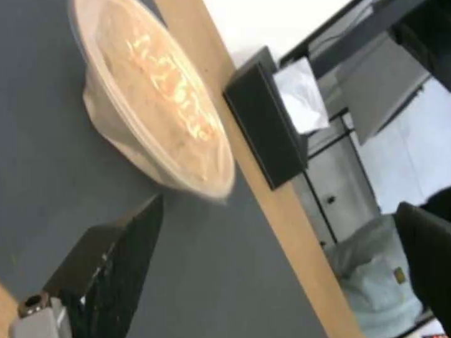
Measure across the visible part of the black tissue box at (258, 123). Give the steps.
Real size ≈ 9.4 cm
Opposite edges: (241, 131), (286, 111)
Size in pixels = √((286 − 241)² + (131 − 111)²) = 49 px
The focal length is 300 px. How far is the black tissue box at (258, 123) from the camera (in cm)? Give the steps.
Distance from the camera = focal length × real size ÷ size in pixels = 300 × 9.4 ÷ 49 = 57.6 cm
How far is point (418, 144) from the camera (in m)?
2.76
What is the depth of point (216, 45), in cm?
65.1
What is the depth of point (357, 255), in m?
1.34
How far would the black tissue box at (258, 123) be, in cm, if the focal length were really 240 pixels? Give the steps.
Distance from the camera = focal length × real size ÷ size in pixels = 240 × 9.4 ÷ 49 = 46.0 cm
